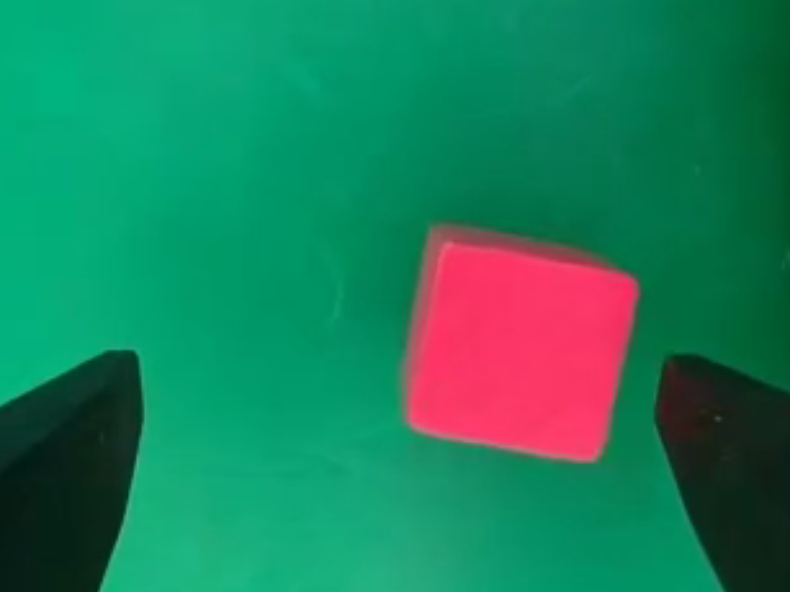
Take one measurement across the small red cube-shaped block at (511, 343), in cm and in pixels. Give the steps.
Real span ≈ 3.1 cm
Edges: (412, 325), (622, 365)
Span in the image = √((622 − 412)² + (365 − 325)²) = 214 px
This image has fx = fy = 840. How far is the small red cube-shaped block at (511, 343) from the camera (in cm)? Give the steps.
Distance = focal length × real span / span in the image = 840 × 3.1 / 214 = 12.2 cm
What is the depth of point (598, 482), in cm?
15.2
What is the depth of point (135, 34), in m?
0.147
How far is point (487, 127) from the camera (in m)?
0.145
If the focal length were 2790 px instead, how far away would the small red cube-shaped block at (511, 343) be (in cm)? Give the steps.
Distance = focal length × real span / span in the image = 2790 × 3.1 / 214 = 40.4 cm
